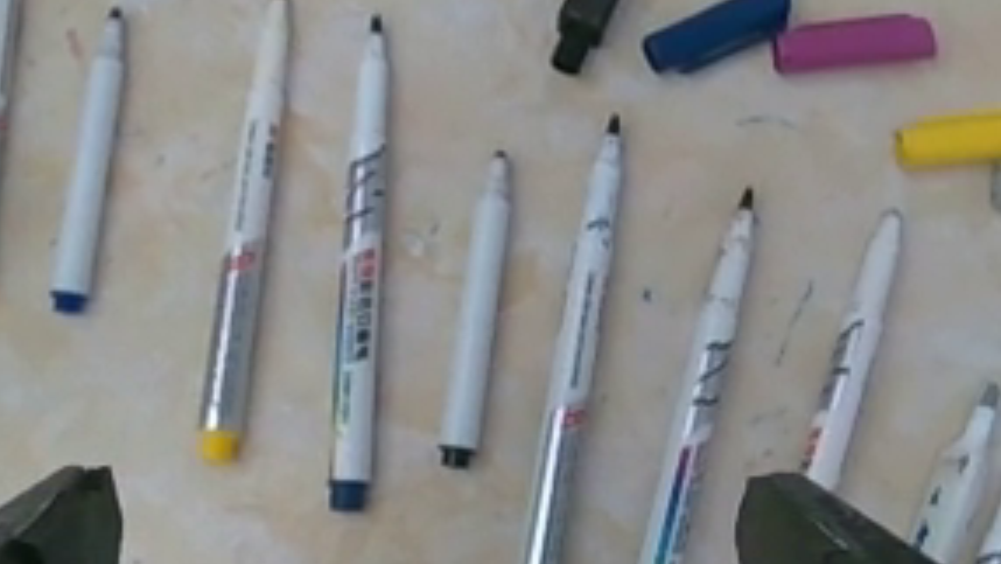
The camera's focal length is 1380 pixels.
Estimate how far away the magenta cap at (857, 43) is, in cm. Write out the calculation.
Physical size: about 4.4 cm
Edges: (773, 51), (937, 36)
Size in the image = sqrt((937 - 773)^2 + (51 - 36)^2) = 165 px
Depth = focal length * physical size / size in the image = 1380 * 4.4 / 165 = 36.8 cm
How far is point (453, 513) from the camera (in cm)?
35.3
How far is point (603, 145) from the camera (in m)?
0.367
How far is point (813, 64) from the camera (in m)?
0.369
